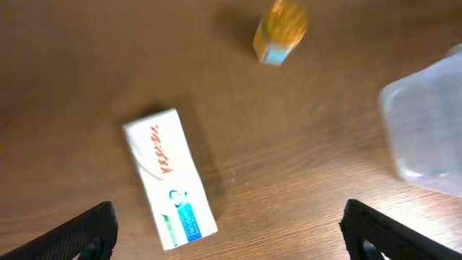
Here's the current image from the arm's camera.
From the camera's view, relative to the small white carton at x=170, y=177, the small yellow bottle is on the right.
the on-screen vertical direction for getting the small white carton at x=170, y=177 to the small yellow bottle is up
